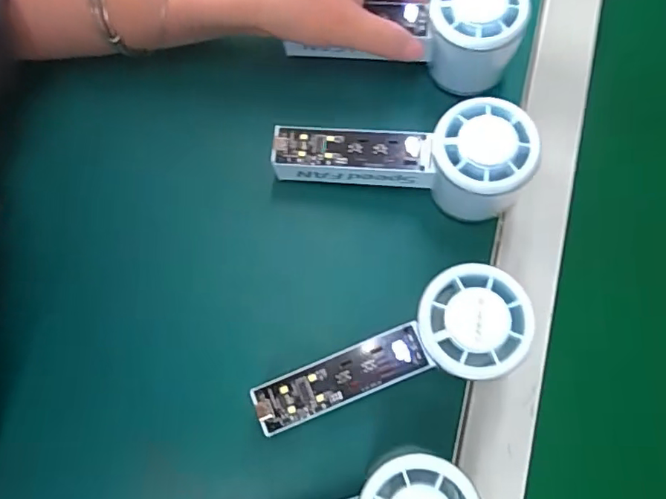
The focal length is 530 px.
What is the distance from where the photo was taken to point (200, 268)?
36.8 centimetres

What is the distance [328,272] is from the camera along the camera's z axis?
36.7 centimetres

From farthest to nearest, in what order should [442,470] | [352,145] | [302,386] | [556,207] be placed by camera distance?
[556,207] > [352,145] > [302,386] > [442,470]

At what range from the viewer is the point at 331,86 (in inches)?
14.75

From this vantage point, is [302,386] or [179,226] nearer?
[302,386]

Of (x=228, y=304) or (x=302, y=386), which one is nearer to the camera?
(x=302, y=386)

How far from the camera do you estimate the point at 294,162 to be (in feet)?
1.047

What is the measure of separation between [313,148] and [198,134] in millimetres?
95

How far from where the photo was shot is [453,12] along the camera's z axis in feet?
1.052

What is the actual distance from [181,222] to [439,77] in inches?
8.00

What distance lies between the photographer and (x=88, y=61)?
35.6 cm

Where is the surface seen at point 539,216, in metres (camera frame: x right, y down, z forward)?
(0.137, -0.022, 0.353)

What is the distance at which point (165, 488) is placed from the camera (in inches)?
13.31

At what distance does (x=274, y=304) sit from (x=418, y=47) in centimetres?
19.4

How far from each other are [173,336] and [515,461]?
232mm

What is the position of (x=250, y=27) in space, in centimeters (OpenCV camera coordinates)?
(-4.9, -13.3, 31.8)

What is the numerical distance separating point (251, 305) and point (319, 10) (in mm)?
194

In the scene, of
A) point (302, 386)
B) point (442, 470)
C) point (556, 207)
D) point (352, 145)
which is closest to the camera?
point (442, 470)

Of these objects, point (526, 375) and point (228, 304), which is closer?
point (526, 375)

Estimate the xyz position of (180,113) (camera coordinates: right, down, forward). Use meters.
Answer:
(-0.105, -0.094, 0.367)

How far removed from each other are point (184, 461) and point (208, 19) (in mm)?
279

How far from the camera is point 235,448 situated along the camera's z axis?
35.2 cm

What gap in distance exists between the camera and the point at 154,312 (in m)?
0.365
